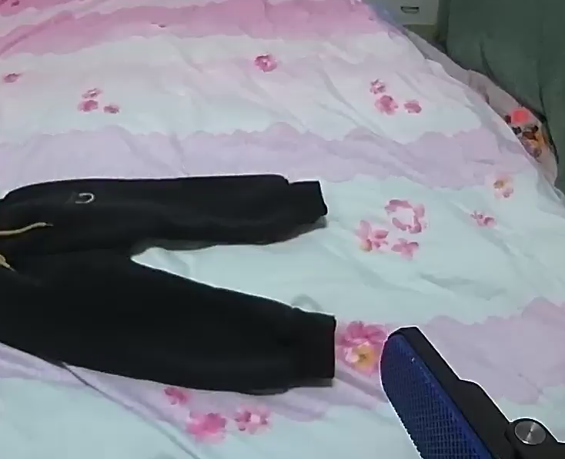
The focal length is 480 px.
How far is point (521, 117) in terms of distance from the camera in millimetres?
1688

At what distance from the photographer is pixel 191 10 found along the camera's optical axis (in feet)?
3.967

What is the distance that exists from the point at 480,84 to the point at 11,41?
178.3 centimetres

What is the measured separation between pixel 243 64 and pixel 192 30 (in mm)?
233

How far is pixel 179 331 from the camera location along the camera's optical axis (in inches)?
21.40

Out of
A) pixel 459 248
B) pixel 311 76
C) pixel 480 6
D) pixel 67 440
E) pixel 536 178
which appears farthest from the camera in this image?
pixel 480 6

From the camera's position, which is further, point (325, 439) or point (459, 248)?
point (459, 248)

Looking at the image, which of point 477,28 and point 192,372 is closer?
point 192,372

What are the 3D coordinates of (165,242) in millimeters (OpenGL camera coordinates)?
(-163, -19, -654)

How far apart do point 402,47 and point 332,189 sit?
523mm

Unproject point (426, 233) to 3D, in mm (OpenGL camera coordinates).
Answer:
(215, -8, -689)

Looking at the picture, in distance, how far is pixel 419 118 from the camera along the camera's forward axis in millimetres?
870

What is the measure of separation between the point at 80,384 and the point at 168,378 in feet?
0.343

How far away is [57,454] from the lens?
1.351 feet

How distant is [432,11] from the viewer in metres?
2.215

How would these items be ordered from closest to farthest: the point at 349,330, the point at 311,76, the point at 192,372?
the point at 192,372, the point at 349,330, the point at 311,76

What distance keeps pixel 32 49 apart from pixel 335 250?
36.79 inches

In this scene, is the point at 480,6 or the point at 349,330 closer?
the point at 349,330

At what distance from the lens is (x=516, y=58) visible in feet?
5.656

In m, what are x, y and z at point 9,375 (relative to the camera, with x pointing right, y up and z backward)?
(-0.320, -0.187, -0.489)

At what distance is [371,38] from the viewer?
42.32 inches

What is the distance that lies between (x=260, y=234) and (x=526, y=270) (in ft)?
1.318

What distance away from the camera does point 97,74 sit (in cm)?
93.6
